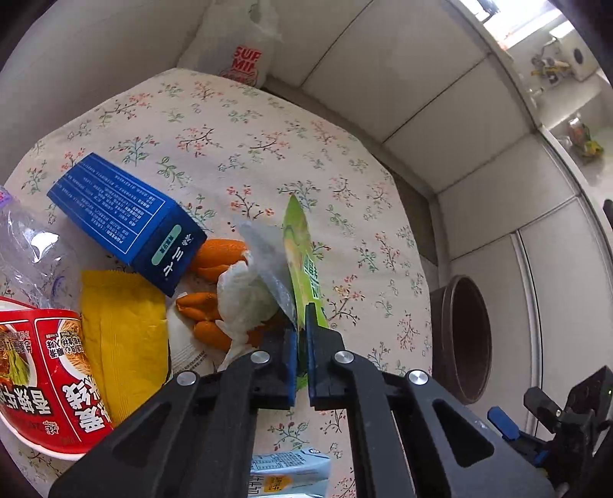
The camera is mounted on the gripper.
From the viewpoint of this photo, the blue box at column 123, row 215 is 12.3 cm away.
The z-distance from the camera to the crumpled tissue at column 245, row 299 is 14.6 cm.
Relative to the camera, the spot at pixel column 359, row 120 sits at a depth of 81.2 cm.
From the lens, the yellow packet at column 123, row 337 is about 11.6 cm away.
